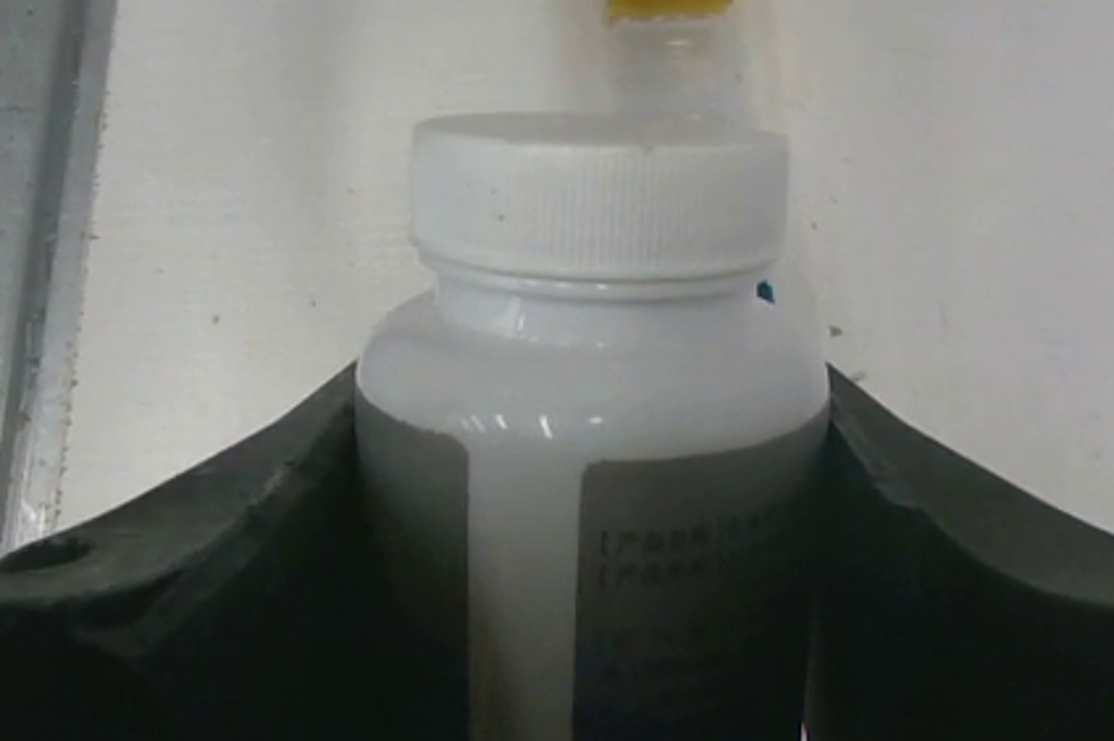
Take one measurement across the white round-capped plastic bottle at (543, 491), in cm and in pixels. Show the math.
True size ≈ 4.3 cm
Edge pixels: (366, 491), (810, 491)
Size in pixels = 810 - 366 = 444 px
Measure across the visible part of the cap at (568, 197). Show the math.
True size ≈ 3.5 cm
Edge pixels: (413, 197), (786, 197)
Size in pixels = 786 - 413 = 373 px
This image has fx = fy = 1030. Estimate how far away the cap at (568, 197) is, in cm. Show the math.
Distance from the camera = focal length · true size / size in pixels = 1030 · 3.5 / 373 = 9.7 cm
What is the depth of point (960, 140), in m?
0.348
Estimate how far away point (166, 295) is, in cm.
30.8
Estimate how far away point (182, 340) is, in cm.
30.5
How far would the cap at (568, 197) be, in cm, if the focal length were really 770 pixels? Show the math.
Distance from the camera = focal length · true size / size in pixels = 770 · 3.5 / 373 = 7.2 cm
